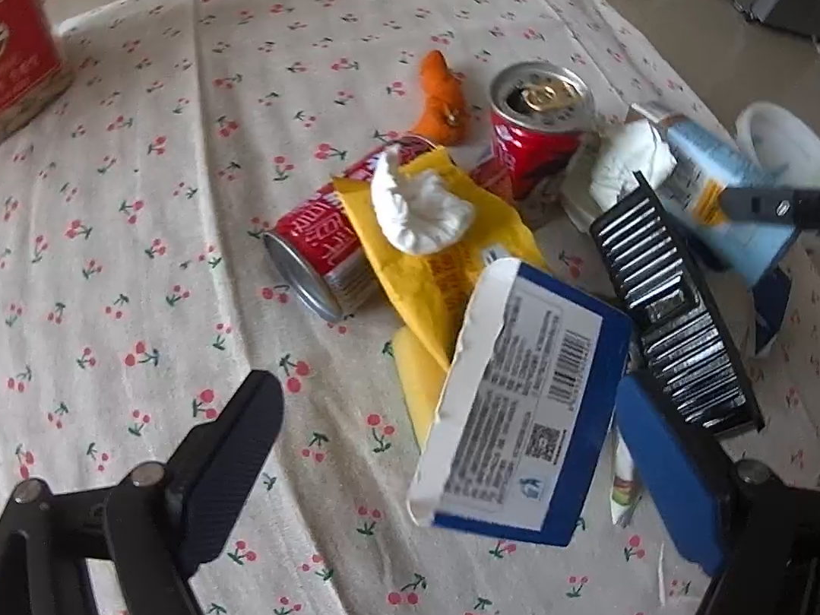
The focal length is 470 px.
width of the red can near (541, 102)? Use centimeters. 4.1 cm, roughly.
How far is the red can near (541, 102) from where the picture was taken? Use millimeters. 197 mm or so.
